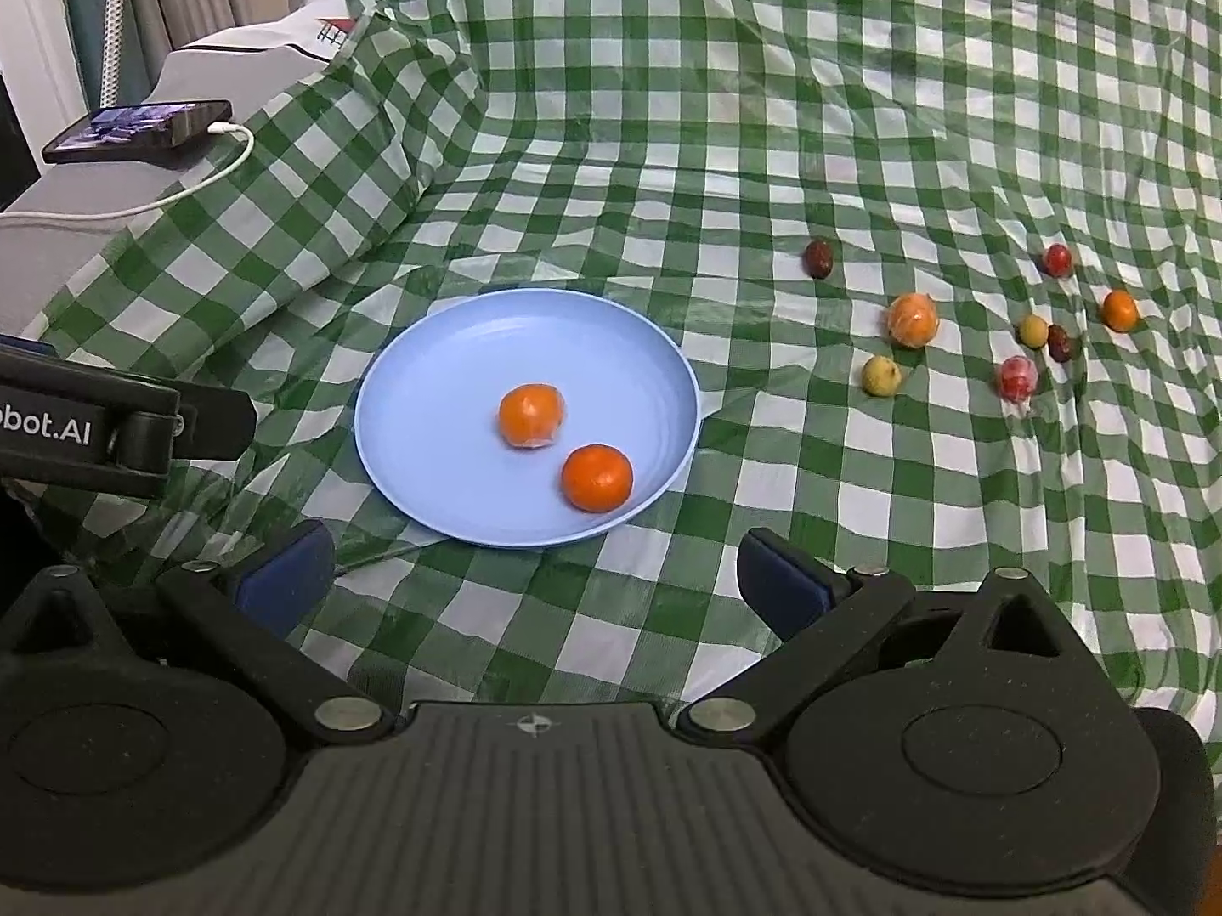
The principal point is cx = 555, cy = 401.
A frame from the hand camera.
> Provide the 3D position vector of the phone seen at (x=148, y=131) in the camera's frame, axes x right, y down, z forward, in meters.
(-0.283, -0.180, 0.373)
